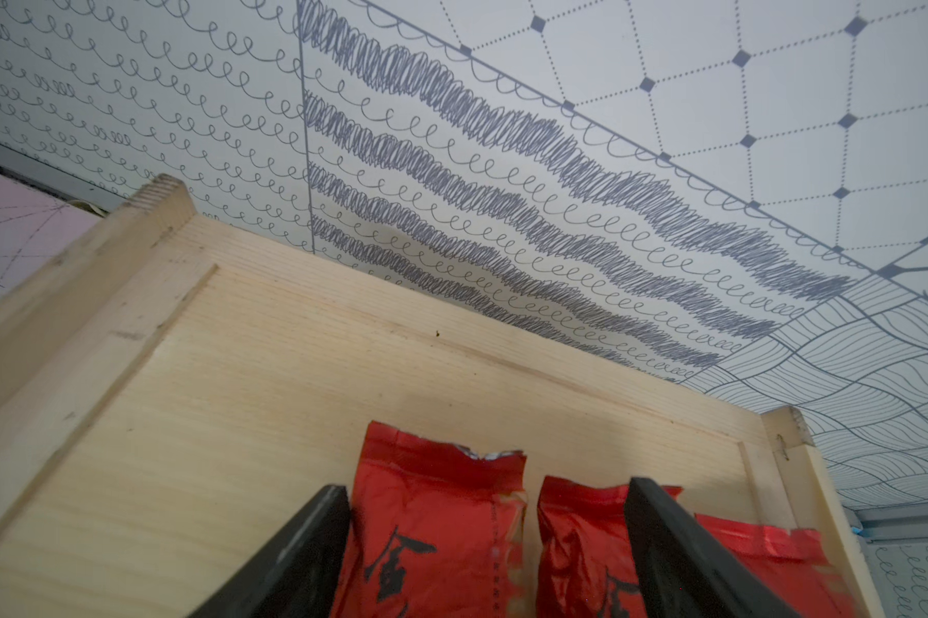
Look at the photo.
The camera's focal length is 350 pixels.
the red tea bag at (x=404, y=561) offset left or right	0.8 inches left
